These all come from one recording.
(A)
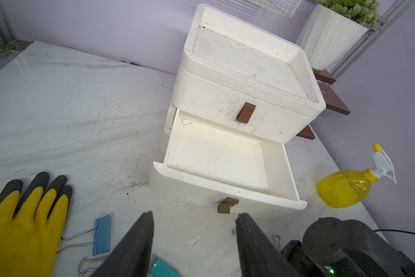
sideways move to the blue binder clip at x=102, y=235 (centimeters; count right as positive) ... -16.3
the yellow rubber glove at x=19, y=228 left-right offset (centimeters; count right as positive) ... -26.3
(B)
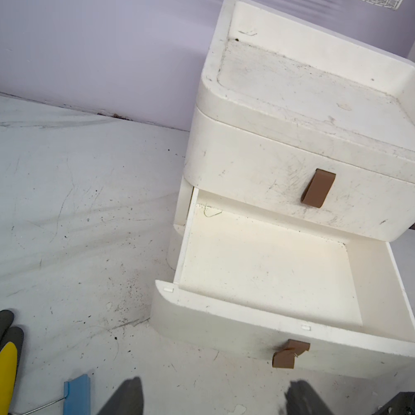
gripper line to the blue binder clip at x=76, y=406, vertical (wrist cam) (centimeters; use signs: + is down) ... 18.2
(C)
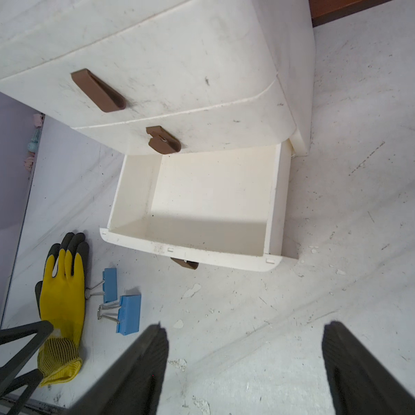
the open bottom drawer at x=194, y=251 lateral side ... left
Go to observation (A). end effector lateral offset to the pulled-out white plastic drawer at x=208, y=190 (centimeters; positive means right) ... 1.6
